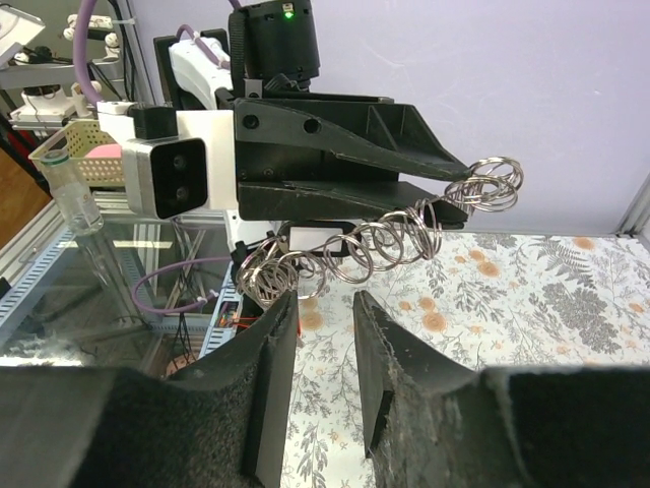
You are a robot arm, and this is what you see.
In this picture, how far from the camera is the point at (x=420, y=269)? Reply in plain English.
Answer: That's 0.750 metres.
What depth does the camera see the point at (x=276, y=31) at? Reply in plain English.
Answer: Roughly 0.266 metres.
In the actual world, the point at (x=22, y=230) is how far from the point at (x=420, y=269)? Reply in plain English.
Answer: Around 0.831 metres, point to point.
